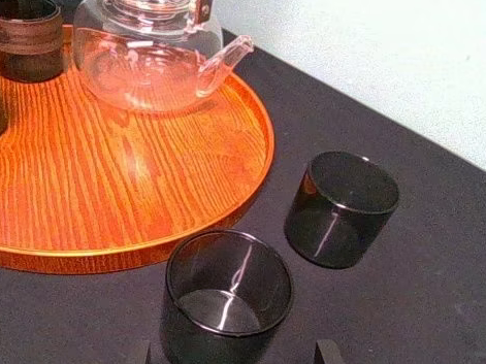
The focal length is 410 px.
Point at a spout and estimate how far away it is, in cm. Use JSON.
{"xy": [220, 65], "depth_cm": 35.1}
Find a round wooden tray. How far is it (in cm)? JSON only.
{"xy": [89, 186], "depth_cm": 30.7}
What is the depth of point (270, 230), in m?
0.311
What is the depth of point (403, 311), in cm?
27.7
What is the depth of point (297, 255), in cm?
29.8
